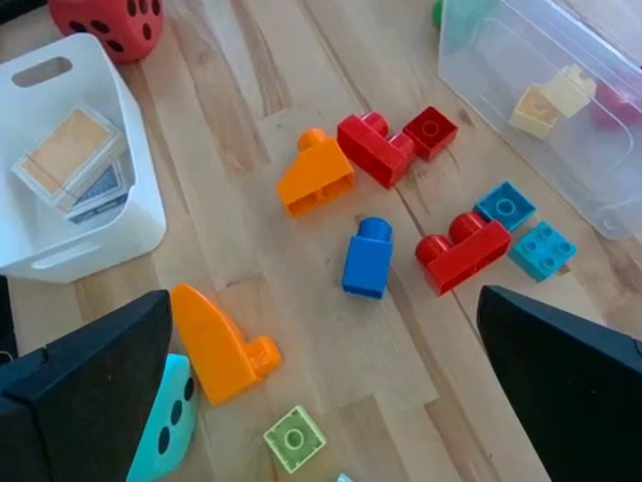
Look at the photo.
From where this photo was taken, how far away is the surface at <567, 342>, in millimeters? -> Somewhere near 80 millimeters.
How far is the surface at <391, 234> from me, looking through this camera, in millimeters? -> Somewhere near 347 millimeters.
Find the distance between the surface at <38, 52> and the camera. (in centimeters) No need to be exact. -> 37 centimeters.
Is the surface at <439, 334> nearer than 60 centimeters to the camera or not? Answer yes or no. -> yes
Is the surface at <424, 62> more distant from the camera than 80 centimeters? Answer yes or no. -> no
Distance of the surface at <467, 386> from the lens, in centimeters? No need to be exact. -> 32 centimeters or so.
